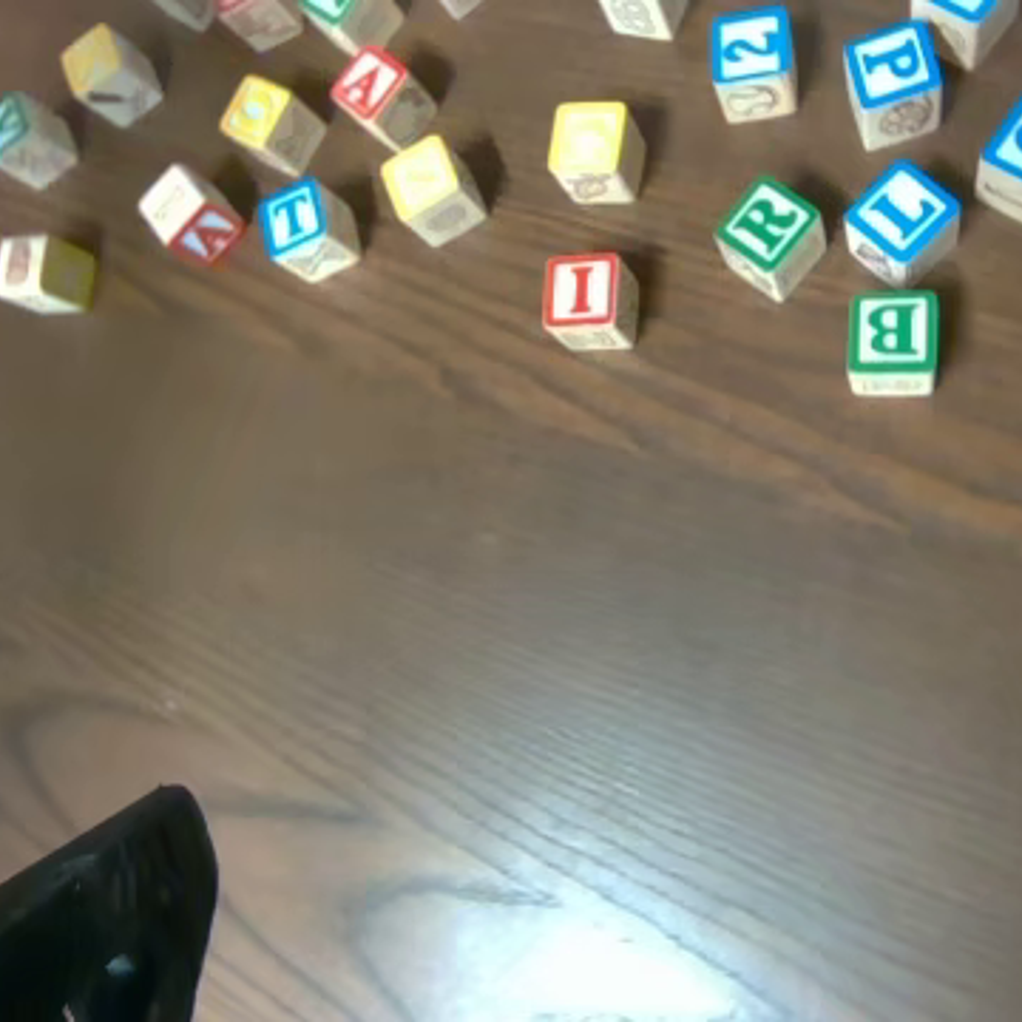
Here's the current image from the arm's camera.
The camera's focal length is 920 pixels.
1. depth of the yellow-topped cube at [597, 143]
about 14.6 inches
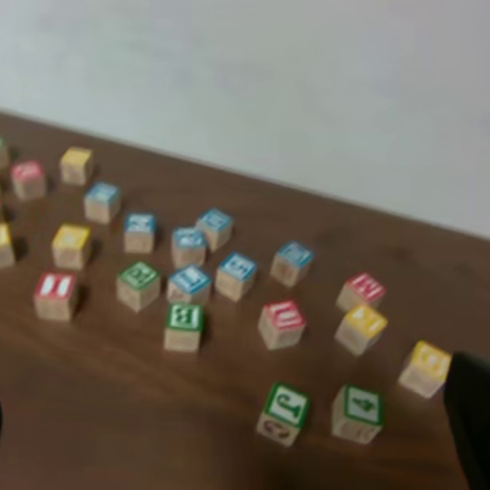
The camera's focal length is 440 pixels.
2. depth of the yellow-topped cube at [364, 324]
about 15.8 inches
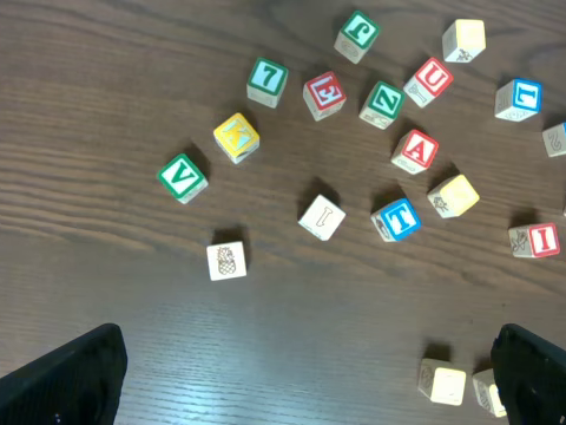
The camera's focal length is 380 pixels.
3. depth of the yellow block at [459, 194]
about 14.2 inches
